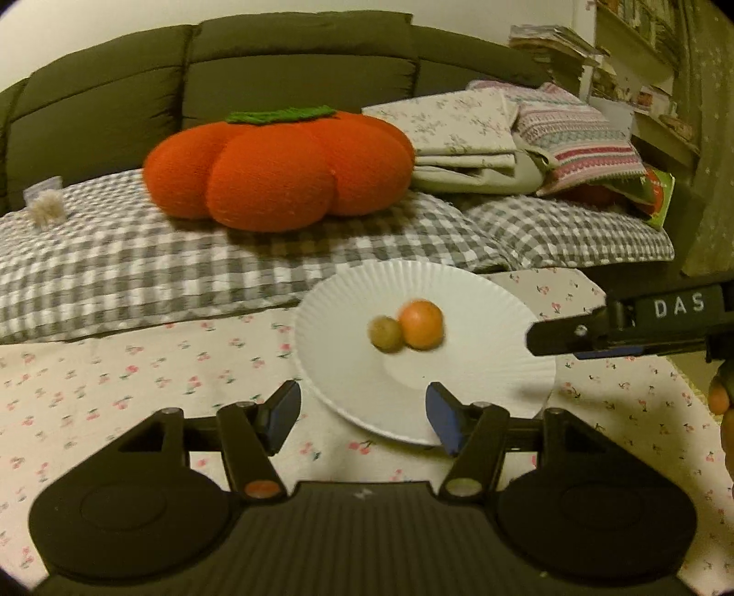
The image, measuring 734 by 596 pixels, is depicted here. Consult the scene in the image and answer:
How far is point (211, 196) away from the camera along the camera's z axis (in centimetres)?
28.8

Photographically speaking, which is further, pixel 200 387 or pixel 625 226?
pixel 625 226

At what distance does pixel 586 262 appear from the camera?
0.456 m

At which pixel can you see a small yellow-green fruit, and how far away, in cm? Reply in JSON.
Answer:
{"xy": [386, 333], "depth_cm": 28.1}

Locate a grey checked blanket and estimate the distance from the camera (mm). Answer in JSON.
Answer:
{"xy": [138, 257], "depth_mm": 299}

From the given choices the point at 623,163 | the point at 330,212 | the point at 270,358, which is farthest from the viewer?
the point at 623,163

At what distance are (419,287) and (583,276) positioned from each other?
0.852ft

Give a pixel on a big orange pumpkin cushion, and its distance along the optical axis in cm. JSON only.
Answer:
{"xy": [280, 170], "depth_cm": 29.4}

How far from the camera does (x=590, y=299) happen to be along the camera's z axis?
14.36 inches

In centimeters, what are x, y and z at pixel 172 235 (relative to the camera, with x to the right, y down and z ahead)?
(-20.7, -7.9, 32.6)

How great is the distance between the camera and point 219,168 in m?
0.285

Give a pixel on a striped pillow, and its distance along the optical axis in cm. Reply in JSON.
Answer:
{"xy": [528, 138], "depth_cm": 54.6}

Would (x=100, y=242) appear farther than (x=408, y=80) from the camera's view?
No

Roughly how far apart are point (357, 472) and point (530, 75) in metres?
1.175

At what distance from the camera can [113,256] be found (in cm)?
29.3

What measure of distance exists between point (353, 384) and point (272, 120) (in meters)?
0.308

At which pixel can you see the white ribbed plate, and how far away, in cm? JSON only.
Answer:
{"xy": [482, 390], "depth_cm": 24.9}

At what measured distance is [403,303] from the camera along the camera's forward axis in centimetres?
32.8

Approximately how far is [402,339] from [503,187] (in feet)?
1.254

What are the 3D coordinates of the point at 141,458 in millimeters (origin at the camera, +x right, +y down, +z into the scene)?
(-51, 35, 61)

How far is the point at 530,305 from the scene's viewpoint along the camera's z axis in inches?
14.13

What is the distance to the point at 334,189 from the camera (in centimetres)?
32.7
